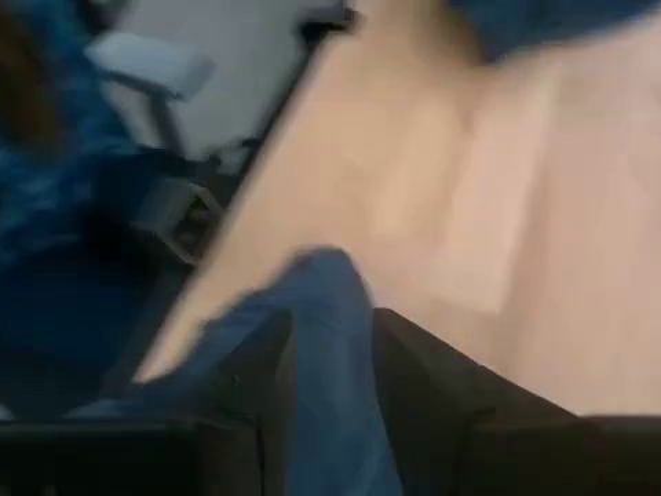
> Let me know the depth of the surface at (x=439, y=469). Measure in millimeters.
The surface at (x=439, y=469) lies at roughly 70 mm from the camera.
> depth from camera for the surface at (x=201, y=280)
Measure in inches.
Along the camera's viewing axis, the surface at (x=201, y=280) is 12.0 in out.
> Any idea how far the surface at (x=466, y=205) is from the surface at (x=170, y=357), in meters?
The surface at (x=466, y=205) and the surface at (x=170, y=357) are 0.217 m apart.
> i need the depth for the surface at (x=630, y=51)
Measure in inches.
Seen from the camera, the surface at (x=630, y=51) lies at a depth of 13.6 in.
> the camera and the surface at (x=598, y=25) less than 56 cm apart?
yes
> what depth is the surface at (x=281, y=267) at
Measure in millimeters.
The range from the camera to the surface at (x=281, y=267) is 300 mm.
